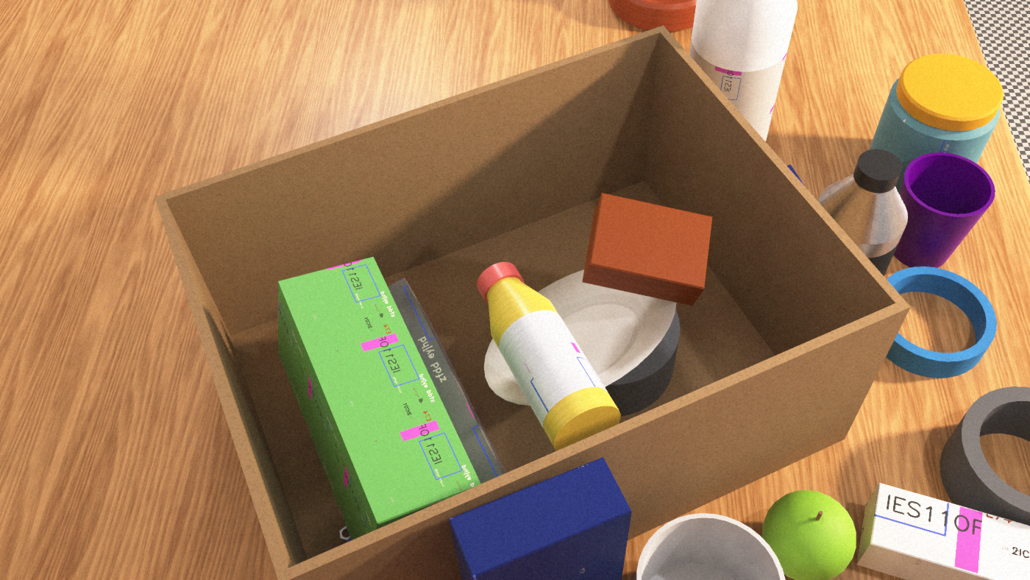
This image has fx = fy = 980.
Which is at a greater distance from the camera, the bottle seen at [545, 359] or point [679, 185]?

Point [679, 185].

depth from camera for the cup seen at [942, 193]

81.8 cm.

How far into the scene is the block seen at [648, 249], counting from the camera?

64.8 cm.

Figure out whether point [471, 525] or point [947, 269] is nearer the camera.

Point [471, 525].

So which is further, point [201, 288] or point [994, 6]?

Point [994, 6].

